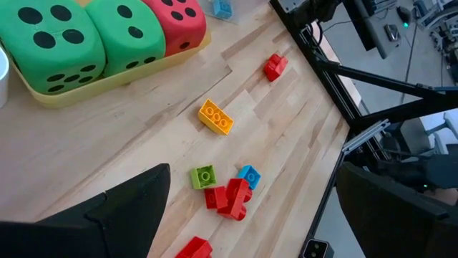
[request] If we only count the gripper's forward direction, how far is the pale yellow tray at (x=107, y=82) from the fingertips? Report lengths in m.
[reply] roughly 0.202 m
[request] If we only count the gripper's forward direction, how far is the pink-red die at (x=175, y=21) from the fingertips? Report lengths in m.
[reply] roughly 0.246 m
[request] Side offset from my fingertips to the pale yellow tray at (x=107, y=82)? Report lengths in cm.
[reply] 16.9 cm left
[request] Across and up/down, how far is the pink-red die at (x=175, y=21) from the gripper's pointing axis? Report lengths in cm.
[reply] 8.5 cm left and 8.8 cm up
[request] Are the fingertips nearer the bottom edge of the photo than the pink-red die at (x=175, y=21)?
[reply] yes
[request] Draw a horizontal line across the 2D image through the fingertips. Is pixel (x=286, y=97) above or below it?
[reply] above
